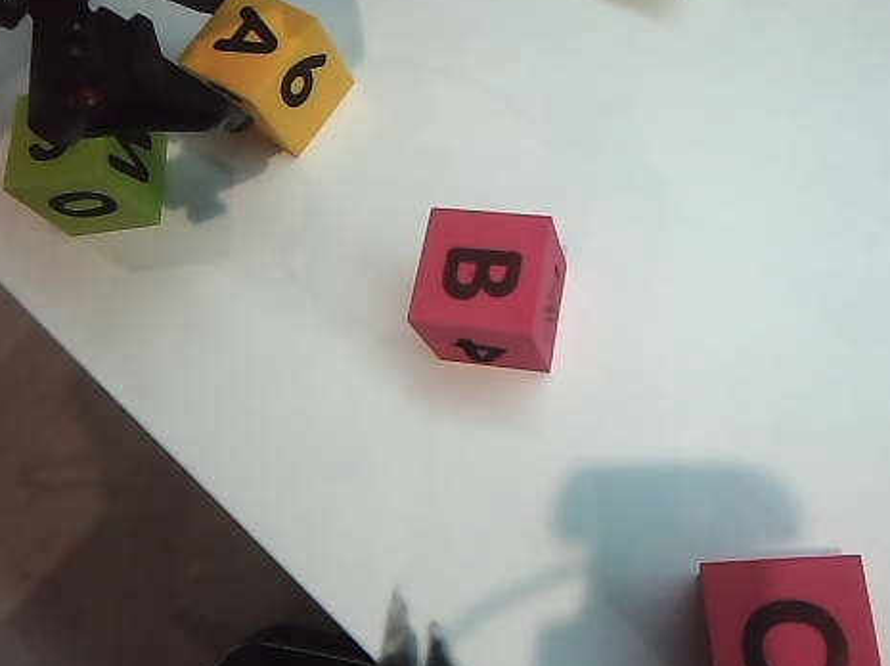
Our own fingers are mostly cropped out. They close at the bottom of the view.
With respect to the gripper, is the lime-green cube at (x=96, y=184) located on the left or on the right? Answer: Left, no doubt.
how far is the hand from the magenta-red cube at (x=492, y=266) at the finger tips Answer: Something like 252 millimeters.
How far ahead of your fingertips is the lime-green cube at (x=96, y=184), counting only the way the gripper faces? Answer: 310 millimeters or so.
sideways move needed to align with the yellow cube at (x=263, y=46)? Answer: Probably 107 millimeters left.
How much farther forward along the gripper's pointing direction is the yellow cube at (x=263, y=46) than the fingertips? Answer: Around 343 millimeters to go.
